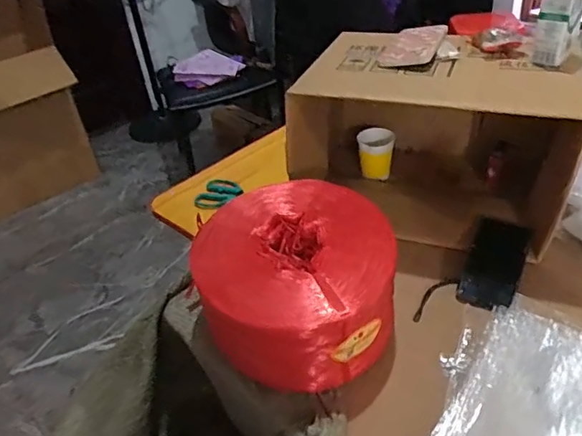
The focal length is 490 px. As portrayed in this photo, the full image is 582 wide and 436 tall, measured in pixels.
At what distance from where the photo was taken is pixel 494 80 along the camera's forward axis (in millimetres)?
711

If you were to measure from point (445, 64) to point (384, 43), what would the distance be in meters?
0.136

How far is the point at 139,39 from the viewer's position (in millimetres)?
2472

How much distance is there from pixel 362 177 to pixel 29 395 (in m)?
1.182

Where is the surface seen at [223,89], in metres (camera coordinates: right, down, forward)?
(-0.302, -0.574, 2.213)

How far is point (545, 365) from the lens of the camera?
56.7 centimetres

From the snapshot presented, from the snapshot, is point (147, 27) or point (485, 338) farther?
point (147, 27)

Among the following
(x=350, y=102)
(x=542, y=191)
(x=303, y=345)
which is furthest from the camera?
(x=350, y=102)

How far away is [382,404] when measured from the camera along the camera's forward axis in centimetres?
73.6

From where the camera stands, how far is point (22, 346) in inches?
63.52

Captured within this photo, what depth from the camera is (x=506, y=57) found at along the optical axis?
786 millimetres

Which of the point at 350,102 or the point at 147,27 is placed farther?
the point at 147,27

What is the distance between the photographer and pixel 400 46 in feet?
2.699

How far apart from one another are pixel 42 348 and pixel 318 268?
4.498ft

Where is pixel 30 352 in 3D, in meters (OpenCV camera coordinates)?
(-0.845, 0.436, 1.602)

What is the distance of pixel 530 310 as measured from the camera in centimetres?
62.4

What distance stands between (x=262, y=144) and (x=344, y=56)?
38.2cm

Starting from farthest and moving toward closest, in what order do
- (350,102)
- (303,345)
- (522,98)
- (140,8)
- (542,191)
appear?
(140,8)
(350,102)
(542,191)
(522,98)
(303,345)

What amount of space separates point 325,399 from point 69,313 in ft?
4.379

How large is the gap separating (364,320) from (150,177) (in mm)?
2042

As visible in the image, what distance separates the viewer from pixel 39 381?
4.904ft

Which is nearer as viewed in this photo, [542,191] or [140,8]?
[542,191]

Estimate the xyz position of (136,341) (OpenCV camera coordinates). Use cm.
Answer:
(-24.7, 19.8, 79.2)
